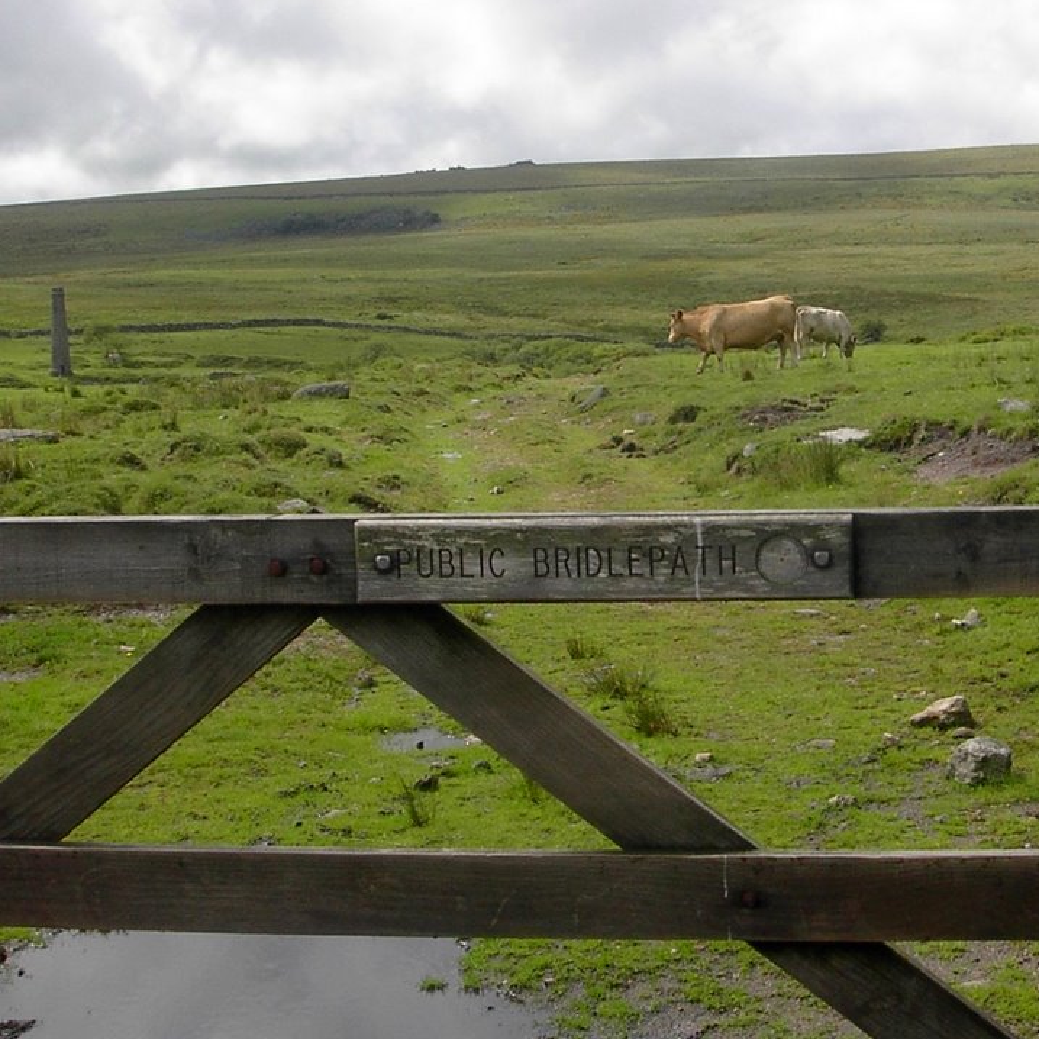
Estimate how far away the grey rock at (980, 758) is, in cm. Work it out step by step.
Opposite edges: (947, 761), (1012, 761)
Real size ≈ 30.1 cm
Apparent size = 1012 − 947 = 65 px
Focal length ≈ 1620 px
Depth = focal length × real size ÷ apparent size = 1620 × 30.1 ÷ 65 = 750.2 cm
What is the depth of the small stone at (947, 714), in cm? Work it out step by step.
Opposite edges: (908, 720), (973, 715)
Real size ≈ 33.7 cm
Apparent size = √((973 − 908)² + (720 − 715)²) = 65 px
Depth = focal length × real size ÷ apparent size = 1620 × 33.7 ÷ 65 = 839.9 cm
